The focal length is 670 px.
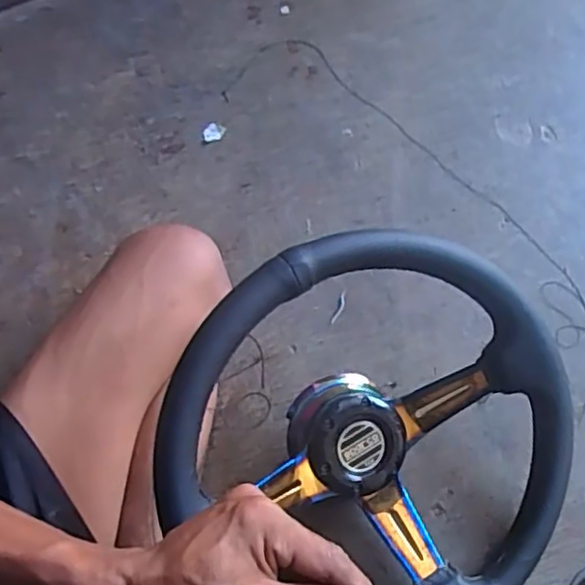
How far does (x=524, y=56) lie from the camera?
0.824 metres

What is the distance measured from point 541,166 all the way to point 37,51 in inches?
23.15

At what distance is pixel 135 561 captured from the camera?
0.335 metres

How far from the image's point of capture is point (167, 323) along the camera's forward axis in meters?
0.559

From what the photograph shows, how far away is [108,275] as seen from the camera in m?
0.567

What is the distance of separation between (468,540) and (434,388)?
145 mm

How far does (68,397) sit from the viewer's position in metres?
0.530

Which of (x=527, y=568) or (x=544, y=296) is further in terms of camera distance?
(x=544, y=296)

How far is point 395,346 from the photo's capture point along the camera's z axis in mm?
655

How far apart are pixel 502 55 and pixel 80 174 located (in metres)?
0.496

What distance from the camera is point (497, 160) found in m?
0.751

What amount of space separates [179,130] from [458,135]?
306mm

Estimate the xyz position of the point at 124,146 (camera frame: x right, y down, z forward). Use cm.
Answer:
(-18.2, -15.1, 78.6)

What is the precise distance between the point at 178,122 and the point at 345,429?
16.61 inches

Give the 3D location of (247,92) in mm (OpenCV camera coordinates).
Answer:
(-47, -215, 807)

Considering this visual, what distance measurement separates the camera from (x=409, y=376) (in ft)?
2.104

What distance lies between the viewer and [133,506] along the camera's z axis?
20.65 inches

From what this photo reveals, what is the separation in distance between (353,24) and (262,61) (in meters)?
0.117

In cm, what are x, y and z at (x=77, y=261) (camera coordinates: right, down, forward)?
(-22.1, -2.6, 72.4)
